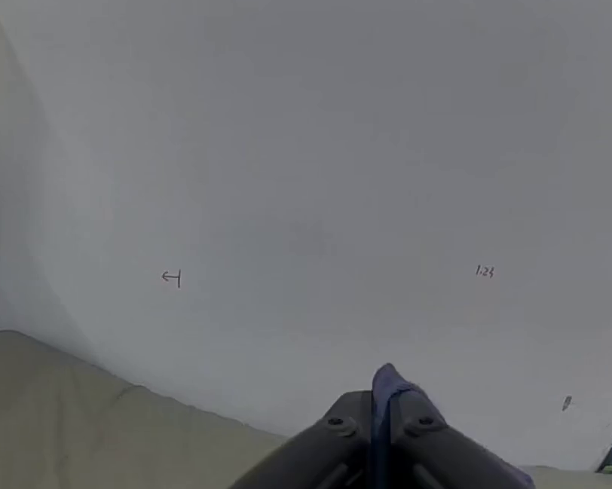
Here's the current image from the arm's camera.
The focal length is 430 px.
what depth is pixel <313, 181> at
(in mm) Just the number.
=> 844
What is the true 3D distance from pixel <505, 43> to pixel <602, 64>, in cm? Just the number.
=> 24
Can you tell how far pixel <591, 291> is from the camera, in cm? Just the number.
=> 82
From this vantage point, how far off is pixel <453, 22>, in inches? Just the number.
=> 29
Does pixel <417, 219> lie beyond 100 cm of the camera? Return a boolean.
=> false
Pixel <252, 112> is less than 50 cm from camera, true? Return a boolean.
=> false
